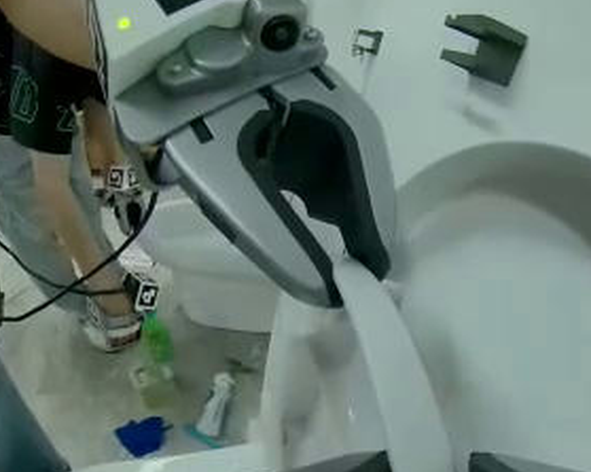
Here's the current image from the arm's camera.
Looking through the camera, pixel 401,39 is about 118.4 centimeters away.
Pixel 477,39 sits 56.9 centimeters from the camera.
The z-distance from the camera to pixel 492,252 is 16.4 centimeters.
